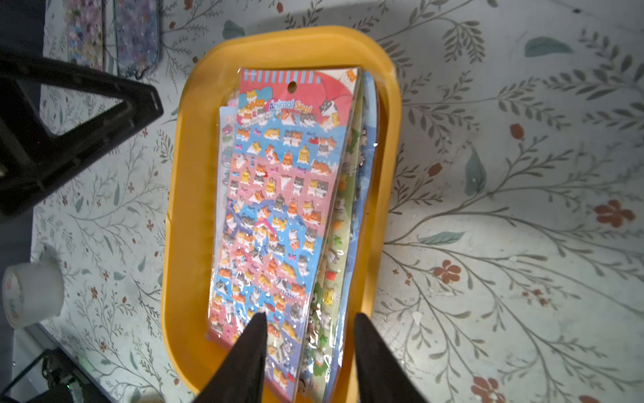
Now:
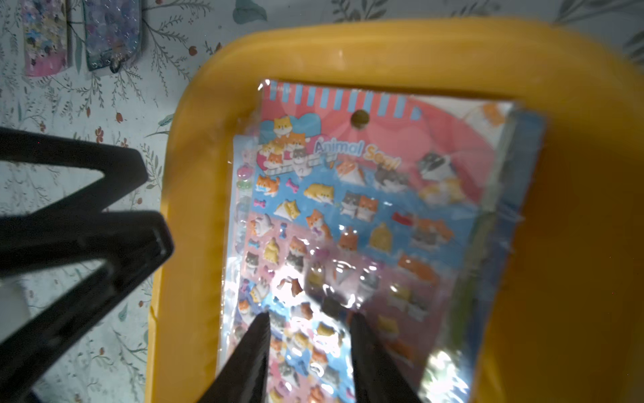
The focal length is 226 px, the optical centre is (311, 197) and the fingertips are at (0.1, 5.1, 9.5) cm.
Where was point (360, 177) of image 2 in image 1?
[292, 120]
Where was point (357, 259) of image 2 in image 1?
[292, 170]
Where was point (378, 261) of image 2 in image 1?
[303, 168]
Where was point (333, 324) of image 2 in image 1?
[281, 215]
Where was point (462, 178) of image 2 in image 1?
[339, 112]
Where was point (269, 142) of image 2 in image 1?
[244, 107]
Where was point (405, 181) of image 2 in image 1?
[314, 118]
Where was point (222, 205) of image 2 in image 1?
[213, 155]
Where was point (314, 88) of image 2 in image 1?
[268, 71]
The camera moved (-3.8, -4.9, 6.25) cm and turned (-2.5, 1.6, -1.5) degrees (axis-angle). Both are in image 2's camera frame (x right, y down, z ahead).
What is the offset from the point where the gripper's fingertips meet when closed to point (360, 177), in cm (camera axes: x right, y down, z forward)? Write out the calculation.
Same point in image 1: (292, 120)
Lens distortion: small
Without the rotation = (292, 120) rotated by (2.5, -1.6, 1.5) degrees = (287, 108)
Shift in x = 287 - 360 = -73 px
Pixels from centre = 287 - 311 = -24 px
Depth = (focal length * move right - pixels from centre * move ahead) / shift = (226 * (-3.8) - (-24) * 6.25) / (-73) = (-858.8 - (-150)) / (-73) = -708.8 / (-73) = 9.7 cm
Right of the camera = (x - centre x) * depth / focal length = (360 - 311) * 9.7 / 226 = 2.1 cm
Down from the camera = (y - centre y) * depth / focal length = (177 - 197) * 9.7 / 226 = -0.9 cm
From the fingertips = (right, down, depth) - fingertips = (2.1, -0.9, 9.7) - (0.1, 5.1, 9.5) = (2.0, -6.0, 0.2) cm
If I closed now, would that point be between the fingertips? no
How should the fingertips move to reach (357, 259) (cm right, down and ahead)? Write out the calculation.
Same point in image 1: (292, 170)
Lens distortion: small
Without the rotation = (292, 170) rotated by (2.5, -1.6, 1.5) degrees = (286, 159)
Shift in y = 159 - 259 = -100 px
Pixels from centre = 159 - 197 = -38 px
Depth = (focal length * move down - pixels from centre * move ahead) / shift = (226 * (-4.9) - (-38) * 6.25) / (-100) = (-1107.4 - (-237.5)) / (-100) = -869.9 / (-100) = 8.7 cm
Right of the camera ≈ 1.8 cm
Down from the camera ≈ 2.2 cm
From the fingertips = (right, down, depth) - fingertips = (1.8, 2.2, 8.7) - (0.1, 5.1, 9.5) = (1.7, -2.9, -0.8) cm
If I closed now, would that point be between the fingertips? no
